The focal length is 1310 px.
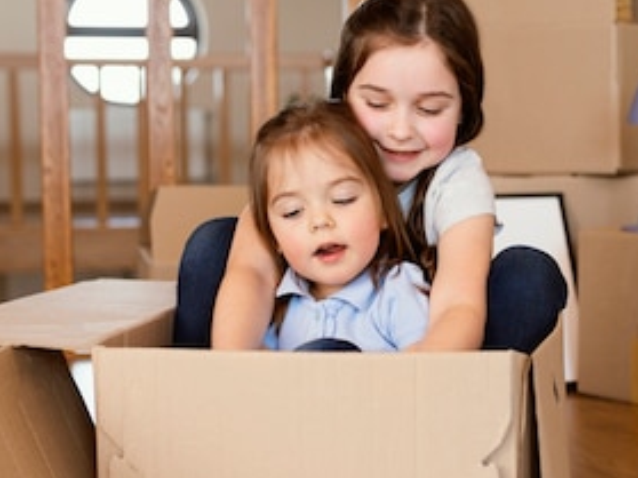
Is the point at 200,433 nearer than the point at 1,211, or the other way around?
the point at 200,433

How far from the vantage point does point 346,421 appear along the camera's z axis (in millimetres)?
1113

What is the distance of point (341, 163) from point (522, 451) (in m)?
0.40

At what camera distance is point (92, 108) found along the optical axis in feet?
27.0

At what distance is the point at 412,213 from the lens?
1499 mm

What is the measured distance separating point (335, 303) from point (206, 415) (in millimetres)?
370

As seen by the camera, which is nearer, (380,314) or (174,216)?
(380,314)

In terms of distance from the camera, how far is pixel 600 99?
8.12 feet

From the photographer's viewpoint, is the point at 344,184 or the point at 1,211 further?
the point at 1,211

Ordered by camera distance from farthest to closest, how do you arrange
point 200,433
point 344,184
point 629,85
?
point 629,85 → point 344,184 → point 200,433

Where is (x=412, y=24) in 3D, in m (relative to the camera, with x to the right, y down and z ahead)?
(0.11, -0.24, 1.47)

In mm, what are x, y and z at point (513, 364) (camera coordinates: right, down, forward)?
(162, 105, 1085)

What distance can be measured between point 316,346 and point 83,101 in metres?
7.21

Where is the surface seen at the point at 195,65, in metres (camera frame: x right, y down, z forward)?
(-0.58, -0.83, 6.31)

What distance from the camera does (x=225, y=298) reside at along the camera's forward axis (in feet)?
4.75

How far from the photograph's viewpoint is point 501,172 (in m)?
2.55

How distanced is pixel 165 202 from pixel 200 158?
18.3 ft

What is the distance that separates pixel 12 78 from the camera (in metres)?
6.44

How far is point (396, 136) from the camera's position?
57.6 inches

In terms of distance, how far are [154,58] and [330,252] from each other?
1.33 meters

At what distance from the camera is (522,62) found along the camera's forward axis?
2.51 metres

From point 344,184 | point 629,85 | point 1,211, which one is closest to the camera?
point 344,184

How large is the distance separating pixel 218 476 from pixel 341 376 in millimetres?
141
